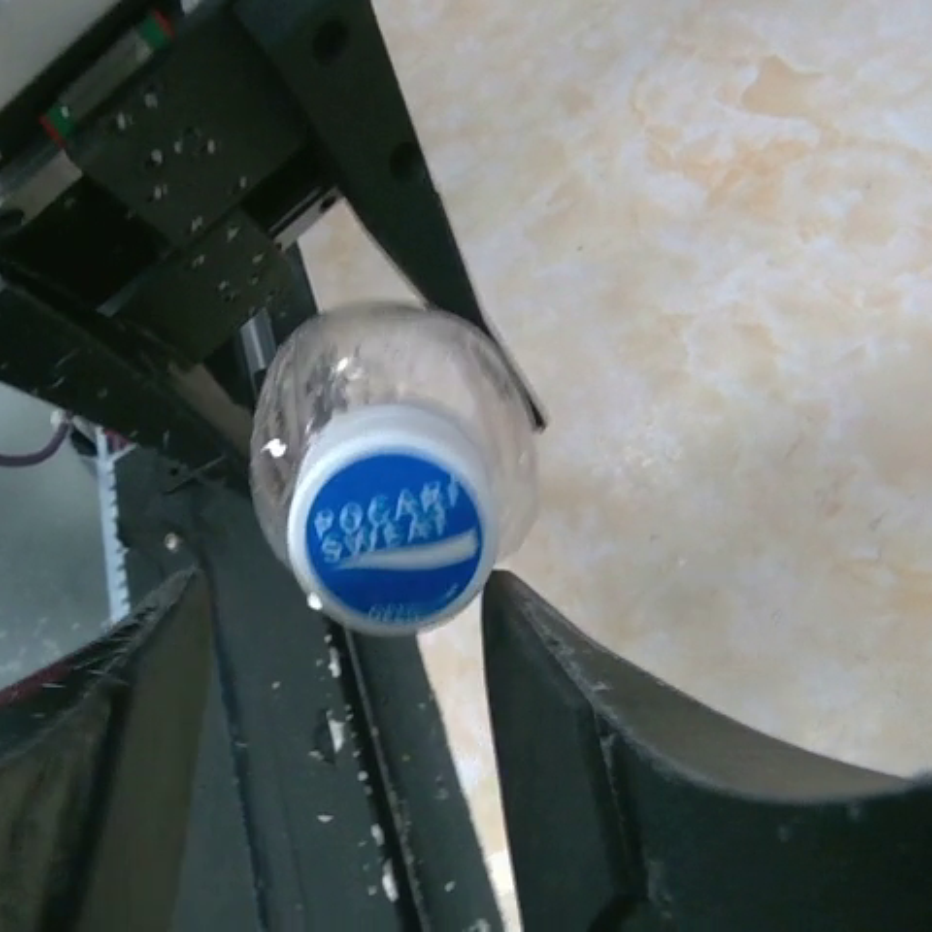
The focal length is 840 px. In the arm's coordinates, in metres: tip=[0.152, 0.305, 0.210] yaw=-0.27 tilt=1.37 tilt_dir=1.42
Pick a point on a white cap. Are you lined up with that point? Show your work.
White cap: at (395, 538)
Spot straight below the gripper: (628, 745)
Error right in the picture ~ 0.023 m (as if seen from straight overhead; perspective puts the point's pixel left of the landing spot)
Error up in the picture ~ -0.006 m (as if seen from straight overhead; perspective puts the point's pixel above the landing spot)
Picture right, in the arm's axes = (cos(yaw), sin(yaw)) = (cos(-0.27), sin(-0.27)) = (0.964, -0.267)
Picture up, in the arm's axes = (-sin(yaw), cos(yaw)) = (0.267, 0.964)
Move = error right * picture right + error up * picture up = 0.023 * (0.964, -0.267) + (-0.006) * (0.267, 0.964) = (0.021, -0.012) m
Target = tip + move = (0.152, 0.305) + (0.021, -0.012) = (0.173, 0.293) m
Length of the move = sqrt(0.021**2 + (-0.012)**2) = 0.024 m
Lined up (within 0.02 m)? 0.024 >= 0.02, so no
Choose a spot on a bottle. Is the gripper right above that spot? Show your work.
Bottle: at (395, 428)
Spot straight below the gripper: (628, 745)
Error right in the picture ~ 0.027 m (as if seen from straight overhead; perspective puts the point's pixel left of the landing spot)
Error up in the picture ~ 0.008 m
Picture right, in the arm's axes = (cos(yaw), sin(yaw)) = (cos(-0.27), sin(-0.27)) = (0.964, -0.267)
Picture up, in the arm's axes = (-sin(yaw), cos(yaw)) = (0.267, 0.964)
Move = error right * picture right + error up * picture up = 0.027 * (0.964, -0.267) + 0.008 * (0.267, 0.964) = (0.028, 0.001) m
Target = tip + move = (0.152, 0.305) + (0.028, 0.001) = (0.180, 0.306) m
Length of the move = sqrt(0.028**2 + 0.001**2) = 0.028 m
Lined up (within 0.02 m)? 0.028 >= 0.02, so no
